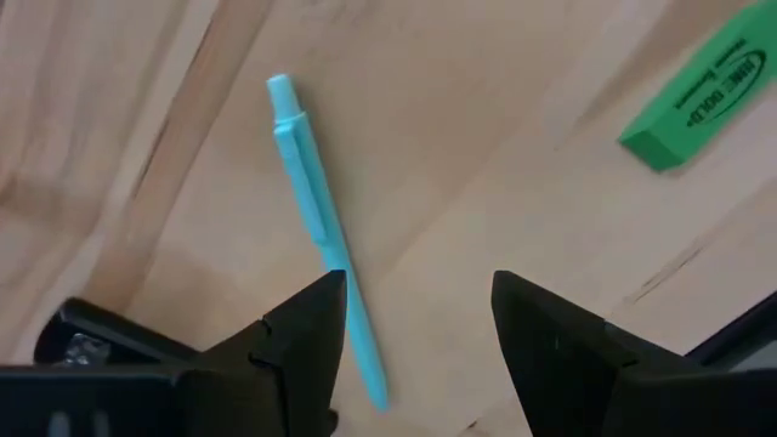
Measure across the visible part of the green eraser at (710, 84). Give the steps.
Real span ≈ 2.2 cm
Opposite edges: (688, 61), (737, 112)
Apparent span = √((737 - 688)² + (112 - 61)²) = 71 px
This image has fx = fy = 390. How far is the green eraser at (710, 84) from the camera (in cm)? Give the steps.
Distance = focal length × real span / apparent span = 390 × 2.2 / 71 = 12.1 cm
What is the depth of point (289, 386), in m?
0.062
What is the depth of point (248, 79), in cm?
11.4
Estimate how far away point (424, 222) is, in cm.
14.1
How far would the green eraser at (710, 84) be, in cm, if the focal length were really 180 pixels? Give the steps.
Distance = focal length × real span / apparent span = 180 × 2.2 / 71 = 5.6 cm
